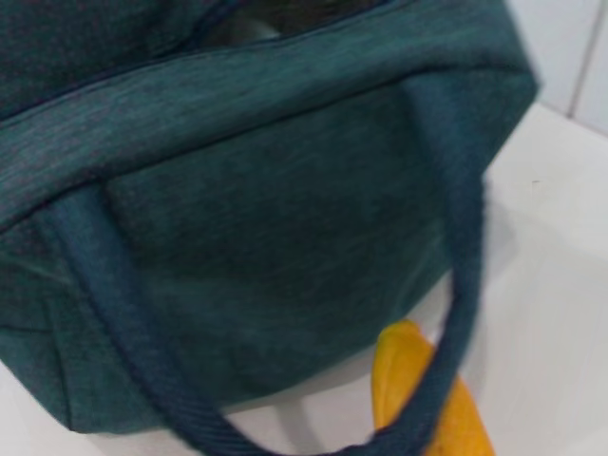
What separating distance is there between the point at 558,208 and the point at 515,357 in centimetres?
11.9

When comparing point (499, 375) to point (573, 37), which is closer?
point (499, 375)

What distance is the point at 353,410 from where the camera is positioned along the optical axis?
0.305 meters

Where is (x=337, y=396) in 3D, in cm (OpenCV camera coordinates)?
(1.5, 8.9, 31.0)

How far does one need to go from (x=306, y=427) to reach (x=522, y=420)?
0.110 m

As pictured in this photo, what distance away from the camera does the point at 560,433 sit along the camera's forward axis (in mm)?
291

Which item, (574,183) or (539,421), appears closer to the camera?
(539,421)

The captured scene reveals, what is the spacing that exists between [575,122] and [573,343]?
0.641 feet

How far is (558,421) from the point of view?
29.5cm

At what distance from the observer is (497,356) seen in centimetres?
31.9

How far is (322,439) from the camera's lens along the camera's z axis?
0.297 metres

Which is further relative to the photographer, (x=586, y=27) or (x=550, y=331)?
(x=586, y=27)

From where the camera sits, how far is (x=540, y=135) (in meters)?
0.432

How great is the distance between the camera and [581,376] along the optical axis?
0.309 meters

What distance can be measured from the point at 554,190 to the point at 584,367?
5.20 inches

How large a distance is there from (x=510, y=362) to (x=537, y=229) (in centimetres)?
10.0

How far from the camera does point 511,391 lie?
0.305m

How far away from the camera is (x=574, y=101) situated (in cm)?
44.2

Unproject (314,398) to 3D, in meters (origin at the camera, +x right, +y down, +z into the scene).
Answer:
(0.002, 0.090, 0.310)

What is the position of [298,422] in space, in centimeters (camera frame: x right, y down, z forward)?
(-0.6, 10.1, 30.3)

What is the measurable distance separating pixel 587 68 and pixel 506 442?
0.909ft
